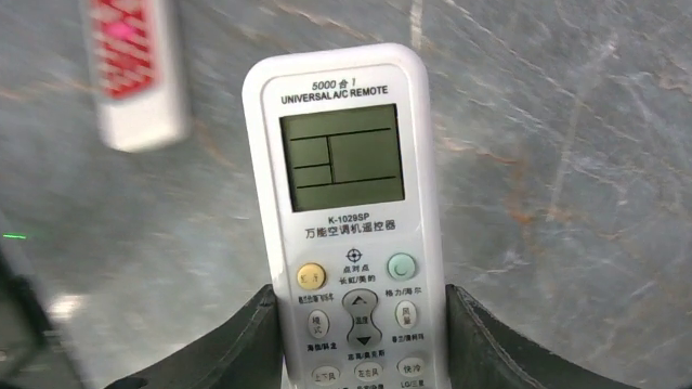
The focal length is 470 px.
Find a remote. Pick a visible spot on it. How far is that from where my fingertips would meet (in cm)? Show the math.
Where the fingertips would meet: at (368, 294), depth ≈ 14.9 cm
Remote: at (338, 115), depth ≈ 12.0 cm
Ahead = object depth − fingertip depth = 12.0 − 14.9 = -2.9 cm
Right of the fingertips ≈ -0.7 cm
Down from the fingertips ≈ -4.9 cm
Total distance = √(ahead² + right² + down²) = √((-2.9)² + (-0.7)² + (-4.9)²) = 5.7 cm
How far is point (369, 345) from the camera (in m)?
0.130
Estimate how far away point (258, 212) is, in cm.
27.0
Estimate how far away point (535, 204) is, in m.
0.219
